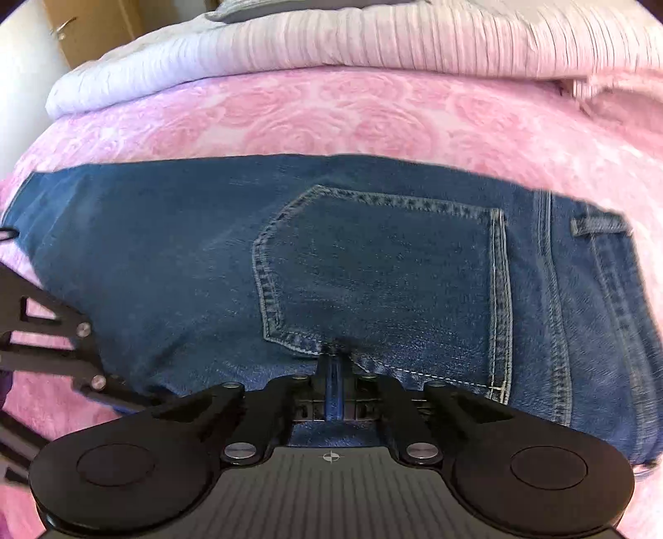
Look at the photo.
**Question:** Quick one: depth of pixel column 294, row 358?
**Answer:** About 6.8 in

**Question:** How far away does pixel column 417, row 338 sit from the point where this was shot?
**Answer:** About 6.5 in

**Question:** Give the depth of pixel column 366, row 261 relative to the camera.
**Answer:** About 7.8 in

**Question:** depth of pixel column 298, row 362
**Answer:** About 6.7 in

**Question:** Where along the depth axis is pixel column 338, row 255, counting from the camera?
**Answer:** About 7.9 in

